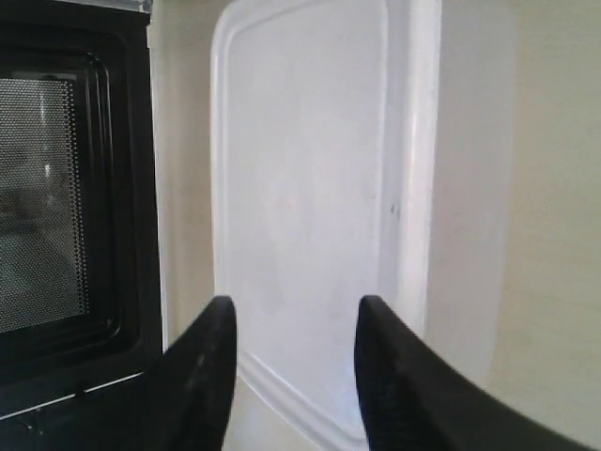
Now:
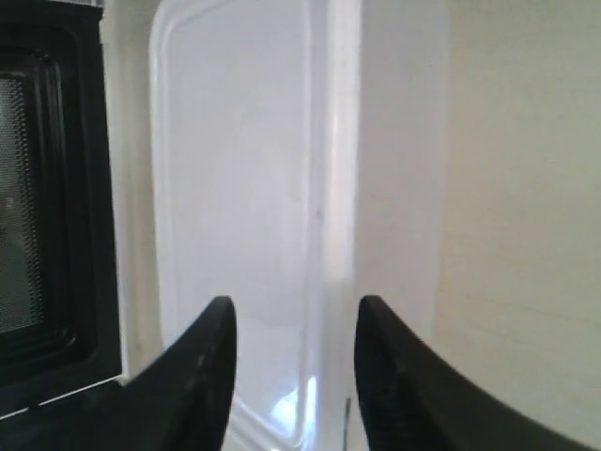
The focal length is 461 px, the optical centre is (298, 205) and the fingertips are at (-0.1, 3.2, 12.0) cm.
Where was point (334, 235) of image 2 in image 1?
[409, 233]
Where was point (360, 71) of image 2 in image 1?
[440, 72]
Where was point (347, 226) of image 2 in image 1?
[424, 225]
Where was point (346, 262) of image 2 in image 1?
[421, 259]
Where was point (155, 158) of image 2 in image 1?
[213, 156]
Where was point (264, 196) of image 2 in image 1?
[331, 194]
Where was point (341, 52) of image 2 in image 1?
[423, 52]
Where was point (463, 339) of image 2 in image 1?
[527, 338]
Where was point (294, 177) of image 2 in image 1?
[365, 175]
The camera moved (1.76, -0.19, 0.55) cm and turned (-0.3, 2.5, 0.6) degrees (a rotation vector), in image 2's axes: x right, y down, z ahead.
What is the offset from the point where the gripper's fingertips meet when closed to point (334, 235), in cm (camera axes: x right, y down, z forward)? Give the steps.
In image 1: (409, 233)
Lens distortion: small
Without the rotation = (409, 233) rotated by (0.3, -2.5, -0.6) degrees = (388, 229)
Disparity in x = 388 - 334 = 54 px
Pixels from centre = 388 - 298 = 90 px
Depth = (focal length * move right - pixels from centre * move ahead) / disparity = (461 * 1.76 - 90 * 0.55) / 54 = (811.36 - 49.5) / 54 = 761.86 / 54 = 14.1 cm
Right of the camera = (x - centre x) * depth / focal length = (334 - 298) * 14.1 / 461 = 1.1 cm
Down from the camera = (y - centre y) * depth / focal length = (235 - 205) * 14.1 / 461 = 0.9 cm
Offset = (right, down, depth) - fingertips = (1.1, 0.9, 14.1) - (-0.1, 3.2, 12.0) = (1.2, -2.3, 2.1) cm
Between the fingers? no
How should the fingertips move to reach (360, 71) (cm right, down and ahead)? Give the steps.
In image 1: (440, 72)
Lens distortion: small
Without the rotation = (440, 72) rotated by (0.3, -2.5, -0.6) degrees = (417, 70)
Disparity in x = 417 - 360 = 57 px
Pixels from centre = 417 - 298 = 119 px
Depth = (focal length * move right - pixels from centre * move ahead) / disparity = (461 * 1.76 - 119 * 0.55) / 57 = (811.36 - 65.45) / 57 = 745.91 / 57 = 13.1 cm
Right of the camera = (x - centre x) * depth / focal length = (360 - 298) * 13.1 / 461 = 1.8 cm
Down from the camera = (y - centre y) * depth / focal length = (71 - 205) * 13.1 / 461 = -3.8 cm
Offset = (right, down, depth) - fingertips = (1.8, -3.8, 13.1) - (-0.1, 3.2, 12.0) = (1.9, -7.0, 1.1) cm
Between the fingers? no
